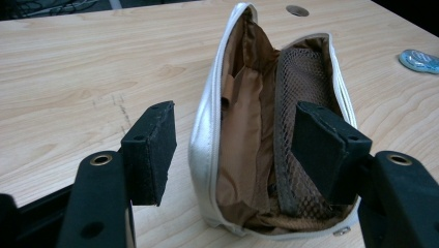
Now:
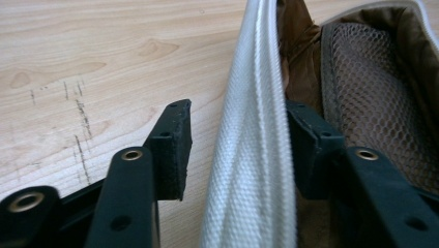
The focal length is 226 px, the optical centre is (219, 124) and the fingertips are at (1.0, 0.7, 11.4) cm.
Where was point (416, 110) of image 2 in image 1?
[329, 100]
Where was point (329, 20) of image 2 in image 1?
[287, 46]
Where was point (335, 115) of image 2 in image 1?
[281, 107]
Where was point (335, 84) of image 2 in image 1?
[283, 88]
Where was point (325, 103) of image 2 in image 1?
[276, 101]
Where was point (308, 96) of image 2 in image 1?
[270, 96]
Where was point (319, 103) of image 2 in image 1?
[273, 101]
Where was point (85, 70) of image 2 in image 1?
[124, 87]
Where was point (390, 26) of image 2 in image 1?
[321, 49]
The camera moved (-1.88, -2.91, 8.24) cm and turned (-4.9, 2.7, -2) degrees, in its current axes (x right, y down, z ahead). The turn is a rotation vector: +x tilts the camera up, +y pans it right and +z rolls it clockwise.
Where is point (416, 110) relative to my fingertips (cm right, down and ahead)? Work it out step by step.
Match in image 1: (329, 100)
Lens distortion: small
With the camera's turn undone = (329, 100) rotated by (4.9, -2.7, 2) degrees = (318, 85)
Disparity in x = 318 − 416 = -98 px
Pixels from centre = 318 − 219 = 99 px
Depth = (focal length × move right − pixels from centre × move ahead) / disparity = (226 × (-1.88) − 99 × 8.24) / (-98) = (-424.88 − 815.76) / (-98) = -1240.64 / (-98) = 12.7 cm
Right of the camera = (x − centre x) × depth / focal length = (416 − 219) × 12.7 / 226 = 11.1 cm
Down from the camera = (y − centre y) × depth / focal length = (110 − 124) × 12.7 / 226 = -0.8 cm
From the fingertips = (right, down, depth) − fingertips = (11.1, -0.8, 12.7) − (1.0, 0.7, 11.4) = (10.1, -1.5, 1.3) cm
Between the fingers? no
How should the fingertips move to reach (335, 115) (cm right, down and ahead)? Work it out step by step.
Match in image 1: (281, 107)
Lens distortion: small
With the camera's turn undone = (281, 107) rotated by (4.9, -2.7, 2) degrees = (271, 90)
Disparity in x = 271 − 335 = -64 px
Pixels from centre = 271 − 219 = 52 px
Depth = (focal length × move right − pixels from centre × move ahead) / disparity = (226 × (-1.88) − 52 × 8.24) / (-64) = (-424.88 − 428.48) / (-64) = -853.36 / (-64) = 13.3 cm
Right of the camera = (x − centre x) × depth / focal length = (335 − 219) × 13.3 / 226 = 6.8 cm
Down from the camera = (y − centre y) × depth / focal length = (115 − 124) × 13.3 / 226 = -0.5 cm
From the fingertips = (right, down, depth) − fingertips = (6.8, -0.5, 13.3) − (1.0, 0.7, 11.4) = (5.8, -1.2, 1.9) cm
Between the fingers? no
